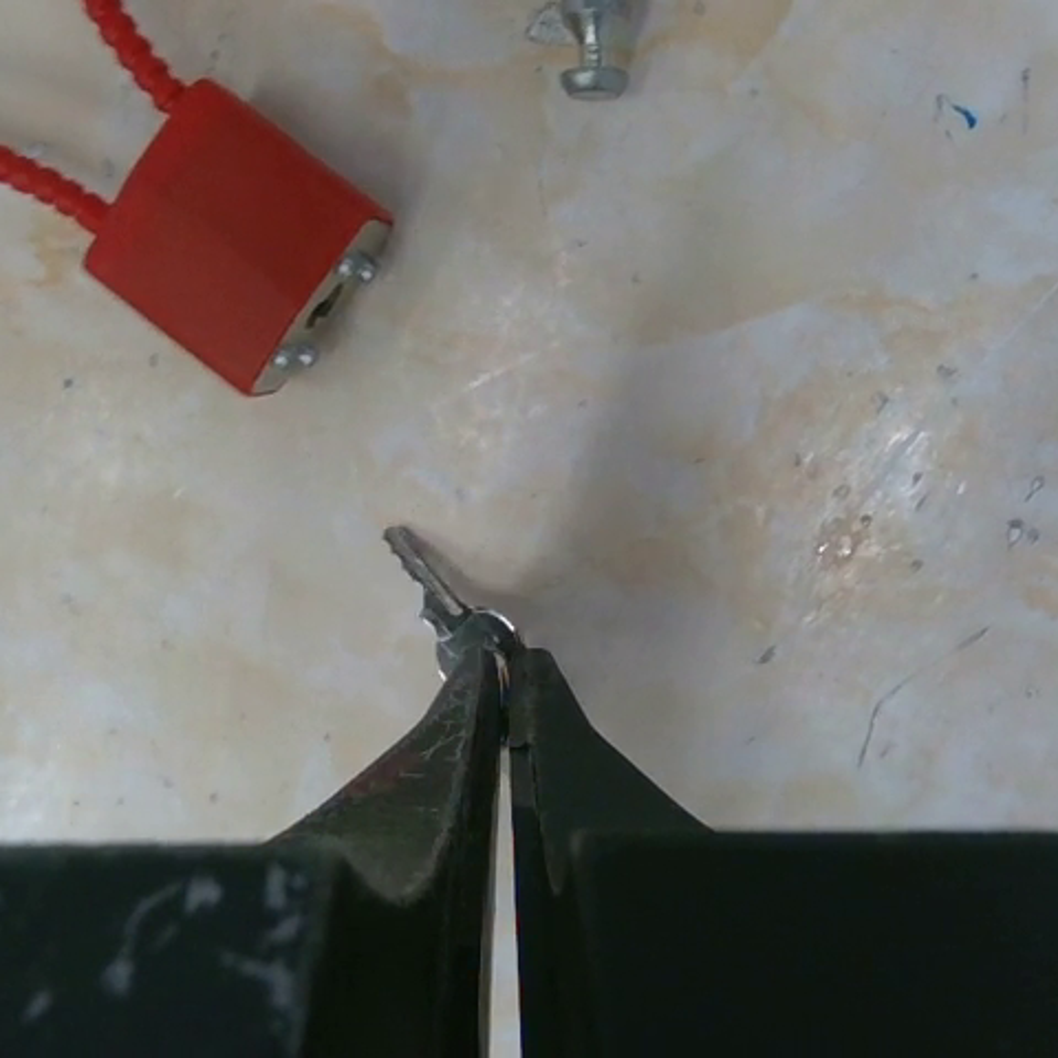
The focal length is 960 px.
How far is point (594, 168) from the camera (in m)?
0.141
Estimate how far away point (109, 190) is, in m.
0.152
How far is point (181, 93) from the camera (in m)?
0.137
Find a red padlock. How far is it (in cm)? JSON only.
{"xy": [243, 236], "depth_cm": 13.2}
